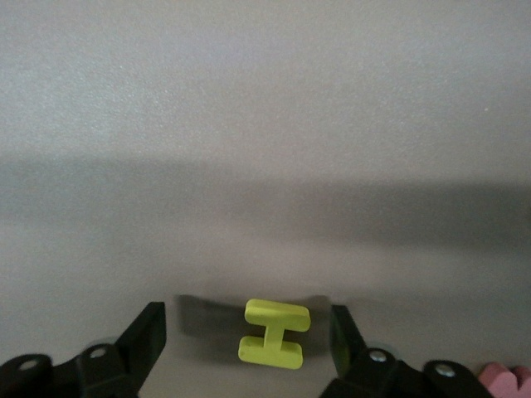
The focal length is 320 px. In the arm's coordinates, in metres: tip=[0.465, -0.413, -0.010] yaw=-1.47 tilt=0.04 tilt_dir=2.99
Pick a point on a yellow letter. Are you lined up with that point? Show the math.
Yellow letter: pixel (274, 333)
Where the gripper would land: (247, 324)
Offset right in the image ≈ 0.013 m
Offset up in the image ≈ 0.002 m
Image right, in the arm's axes = (cos(yaw), sin(yaw)) = (cos(-1.47), sin(-1.47)) = (0.101, -0.995)
Image up, in the arm's axes = (-sin(yaw), cos(yaw)) = (0.995, 0.101)
Move = offset right × image right + offset up × image up = 0.013 × (0.101, -0.995) + 0.002 × (0.995, 0.101) = (0.003, -0.013) m
Target = tip + move = (0.465, -0.413) + (0.003, -0.013) = (0.468, -0.426) m
Length of the move = √(0.003² + (-0.013)²) = 0.013 m
Lined up (within 0.02 m)? 0.013 < 0.02, so yes
